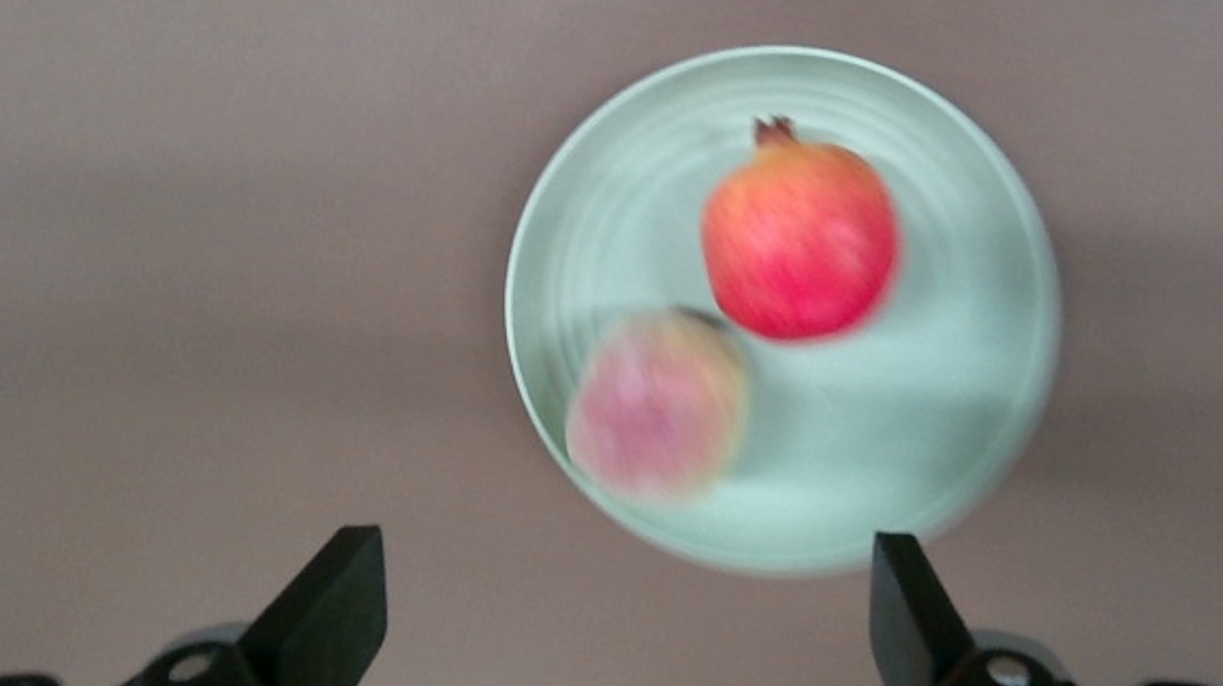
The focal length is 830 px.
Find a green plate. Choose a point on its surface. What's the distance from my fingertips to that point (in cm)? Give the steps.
Where the fingertips would meet: pixel (635, 550), depth ≈ 16.4 cm
Green plate: pixel (886, 426), depth ≈ 36.9 cm
Forward = object depth − fingertip depth = 36.9 − 16.4 = 20.5 cm
Right of the fingertips ≈ 9.9 cm
Down from the fingertips ≈ 1.9 cm
Distance = √(forward² + right² + down²) = √(20.5² + 9.9² + 1.9²) = 22.8 cm
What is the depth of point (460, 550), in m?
0.409
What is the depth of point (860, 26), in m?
0.343
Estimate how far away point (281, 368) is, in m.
0.399
